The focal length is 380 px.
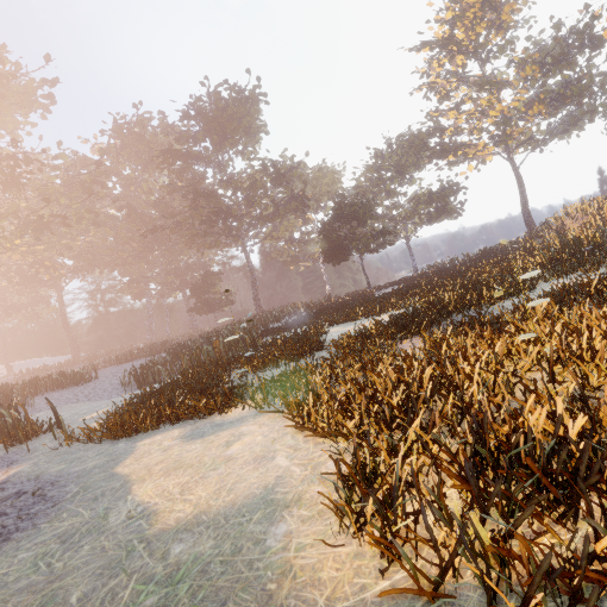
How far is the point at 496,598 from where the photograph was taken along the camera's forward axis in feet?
6.63

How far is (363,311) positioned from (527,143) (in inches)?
2003

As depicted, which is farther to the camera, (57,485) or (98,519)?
(57,485)

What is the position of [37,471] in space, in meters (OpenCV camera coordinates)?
(-4.77, 2.98, 7.13)

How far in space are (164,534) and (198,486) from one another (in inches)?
33.4

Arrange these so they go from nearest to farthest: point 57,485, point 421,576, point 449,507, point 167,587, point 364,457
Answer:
point 421,576, point 449,507, point 167,587, point 364,457, point 57,485

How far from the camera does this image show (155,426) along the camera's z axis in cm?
780

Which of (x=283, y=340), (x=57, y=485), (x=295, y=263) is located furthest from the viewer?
(x=295, y=263)

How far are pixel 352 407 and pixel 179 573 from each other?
93.7 inches

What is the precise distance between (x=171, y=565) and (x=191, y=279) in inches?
2397

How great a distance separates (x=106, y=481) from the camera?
18.2 ft

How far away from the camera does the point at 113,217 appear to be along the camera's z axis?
43.8 m

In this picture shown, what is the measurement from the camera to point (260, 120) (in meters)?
41.5

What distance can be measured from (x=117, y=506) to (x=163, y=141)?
62.0 meters

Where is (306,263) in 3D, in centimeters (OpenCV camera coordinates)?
(47, -661, 6021)

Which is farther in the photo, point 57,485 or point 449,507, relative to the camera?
point 57,485

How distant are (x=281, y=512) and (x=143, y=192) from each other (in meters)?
63.1

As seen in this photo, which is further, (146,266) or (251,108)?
(146,266)

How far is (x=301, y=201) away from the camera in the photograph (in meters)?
40.4

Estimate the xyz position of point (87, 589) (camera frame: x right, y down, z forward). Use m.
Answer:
(-1.68, 2.21, 3.15)

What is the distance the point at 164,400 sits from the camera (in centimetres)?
867

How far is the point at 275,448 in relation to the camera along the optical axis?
493 cm

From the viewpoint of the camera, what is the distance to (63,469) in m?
6.78
